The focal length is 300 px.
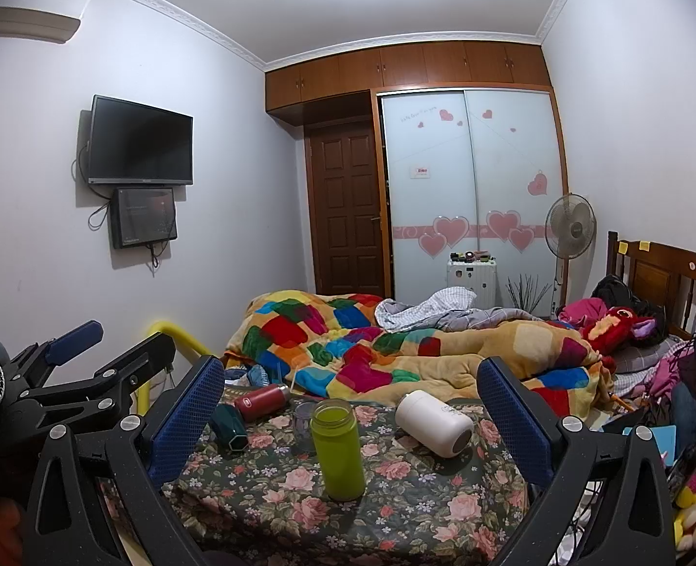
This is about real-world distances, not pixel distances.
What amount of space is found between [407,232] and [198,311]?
1676 millimetres

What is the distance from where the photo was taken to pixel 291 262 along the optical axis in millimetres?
3049

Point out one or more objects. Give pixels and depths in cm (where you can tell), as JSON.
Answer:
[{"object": "small clear glass cup", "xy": [303, 422]}, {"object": "dark teal cup", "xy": [228, 427], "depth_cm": 50.4}, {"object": "floral-clothed table", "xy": [406, 493], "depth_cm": 38.8}, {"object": "white cup", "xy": [435, 422], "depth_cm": 45.2}, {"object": "upright green cup", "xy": [337, 448], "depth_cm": 35.4}, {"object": "red bottle", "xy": [264, 396], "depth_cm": 61.8}]

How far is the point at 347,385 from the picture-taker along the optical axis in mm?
847

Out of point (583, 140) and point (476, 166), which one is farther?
point (476, 166)

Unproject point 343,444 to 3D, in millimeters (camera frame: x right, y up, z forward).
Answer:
(-6, -212, 354)

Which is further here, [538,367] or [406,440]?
[538,367]

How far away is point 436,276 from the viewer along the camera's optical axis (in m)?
2.379

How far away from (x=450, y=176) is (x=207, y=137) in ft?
6.052

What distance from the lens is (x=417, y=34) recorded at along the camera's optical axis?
184.7cm

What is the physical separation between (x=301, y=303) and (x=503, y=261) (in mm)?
1702

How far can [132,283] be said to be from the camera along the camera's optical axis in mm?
1252

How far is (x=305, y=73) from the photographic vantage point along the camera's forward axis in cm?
224.0

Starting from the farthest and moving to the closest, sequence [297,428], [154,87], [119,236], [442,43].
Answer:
[442,43]
[154,87]
[119,236]
[297,428]

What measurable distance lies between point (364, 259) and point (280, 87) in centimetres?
194.4

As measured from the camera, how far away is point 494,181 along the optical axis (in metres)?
2.069

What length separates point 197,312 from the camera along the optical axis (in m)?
1.748

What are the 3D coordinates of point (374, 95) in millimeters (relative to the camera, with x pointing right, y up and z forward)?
(221, 1546, 2142)
